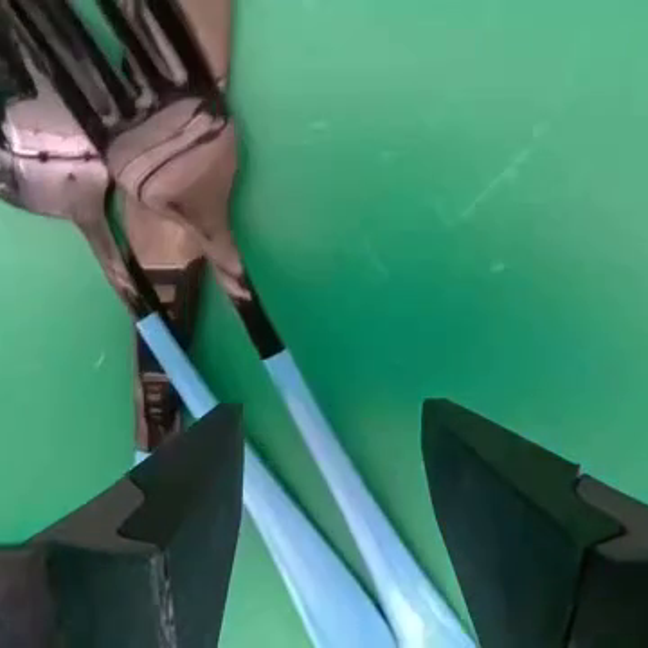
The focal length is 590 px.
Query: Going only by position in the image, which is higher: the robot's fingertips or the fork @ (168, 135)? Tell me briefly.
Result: In the image, the fork @ (168, 135) appears higher than the robot's fingertips.
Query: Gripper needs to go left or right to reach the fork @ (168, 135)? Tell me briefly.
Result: The side of the gripper that the fork @ (168, 135) is on is the left.
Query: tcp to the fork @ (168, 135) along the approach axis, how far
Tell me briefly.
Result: The remaining forward travel before the fingers are even with the fork @ (168, 135) is 0.8 centimeters.
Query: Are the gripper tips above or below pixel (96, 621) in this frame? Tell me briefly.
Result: In the frame, the gripper tips are above pixel (96, 621).
